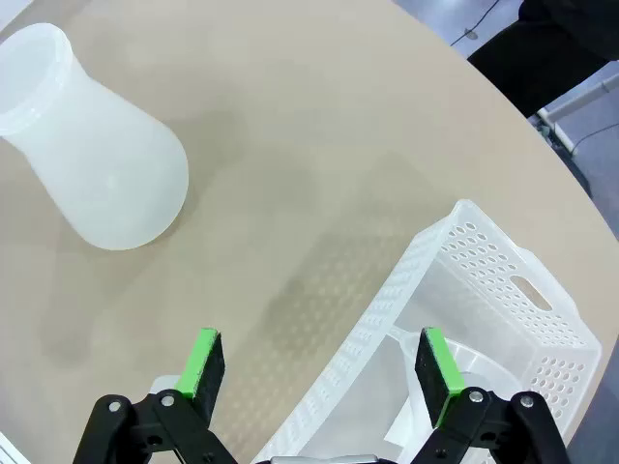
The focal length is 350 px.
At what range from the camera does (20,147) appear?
106 millimetres

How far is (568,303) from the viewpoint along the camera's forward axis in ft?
0.727

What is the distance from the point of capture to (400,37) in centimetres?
31.4

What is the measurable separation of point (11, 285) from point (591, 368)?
0.508 meters

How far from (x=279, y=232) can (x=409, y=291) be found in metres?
0.110

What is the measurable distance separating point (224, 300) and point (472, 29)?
2.028 meters

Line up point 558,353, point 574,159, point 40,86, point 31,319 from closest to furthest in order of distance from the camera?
point 40,86 → point 31,319 → point 558,353 → point 574,159

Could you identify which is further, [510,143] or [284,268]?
[510,143]

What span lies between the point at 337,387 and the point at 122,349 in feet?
0.540

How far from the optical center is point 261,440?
9.47 inches

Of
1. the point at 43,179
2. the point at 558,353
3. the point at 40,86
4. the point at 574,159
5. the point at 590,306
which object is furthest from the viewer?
the point at 574,159

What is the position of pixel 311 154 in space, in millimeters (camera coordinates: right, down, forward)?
(0, -68, 278)

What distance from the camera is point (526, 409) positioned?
83 millimetres

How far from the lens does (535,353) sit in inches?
11.52

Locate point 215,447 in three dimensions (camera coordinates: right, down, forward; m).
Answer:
(-0.026, 0.056, 0.080)

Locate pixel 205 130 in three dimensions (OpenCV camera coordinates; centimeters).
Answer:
(-8.5, -8.6, 26.5)

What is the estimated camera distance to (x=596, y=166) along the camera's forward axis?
154.8 centimetres

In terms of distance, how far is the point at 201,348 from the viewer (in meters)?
0.127

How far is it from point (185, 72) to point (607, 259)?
0.519 m

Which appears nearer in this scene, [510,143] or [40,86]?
[40,86]

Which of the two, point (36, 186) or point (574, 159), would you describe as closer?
point (36, 186)

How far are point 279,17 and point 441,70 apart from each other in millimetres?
171

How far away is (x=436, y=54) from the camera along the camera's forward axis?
31.9 cm
